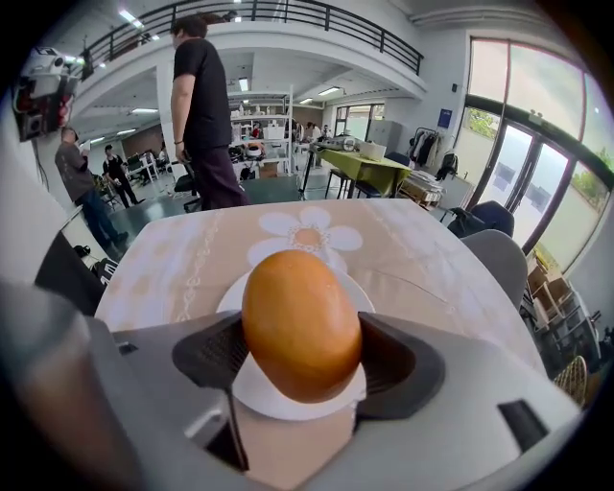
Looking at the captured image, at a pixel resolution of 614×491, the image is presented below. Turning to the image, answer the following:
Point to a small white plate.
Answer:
[251, 387]

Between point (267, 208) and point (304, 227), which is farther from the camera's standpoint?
point (267, 208)

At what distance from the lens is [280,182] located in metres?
2.603

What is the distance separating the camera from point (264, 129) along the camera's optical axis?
2131 millimetres

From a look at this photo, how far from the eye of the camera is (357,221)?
10.27 inches

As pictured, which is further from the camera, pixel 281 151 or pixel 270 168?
pixel 270 168

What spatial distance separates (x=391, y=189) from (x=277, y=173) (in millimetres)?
2447

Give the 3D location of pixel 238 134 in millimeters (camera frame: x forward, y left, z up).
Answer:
(2031, 1197, 1895)

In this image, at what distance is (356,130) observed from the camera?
4578 millimetres

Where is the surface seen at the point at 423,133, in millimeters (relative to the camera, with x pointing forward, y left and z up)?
(2329, -2716, 2561)

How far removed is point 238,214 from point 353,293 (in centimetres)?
24.2

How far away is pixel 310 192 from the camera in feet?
7.533

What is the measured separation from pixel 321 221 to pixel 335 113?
279.47 inches

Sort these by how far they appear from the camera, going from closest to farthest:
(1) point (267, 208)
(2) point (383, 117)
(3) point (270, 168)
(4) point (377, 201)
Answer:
(1) point (267, 208) → (4) point (377, 201) → (3) point (270, 168) → (2) point (383, 117)

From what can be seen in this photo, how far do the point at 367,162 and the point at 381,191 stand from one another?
19.58 inches

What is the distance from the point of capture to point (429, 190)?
219.6 cm

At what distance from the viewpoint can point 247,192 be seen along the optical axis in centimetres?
223.1

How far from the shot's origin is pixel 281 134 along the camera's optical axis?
2230mm
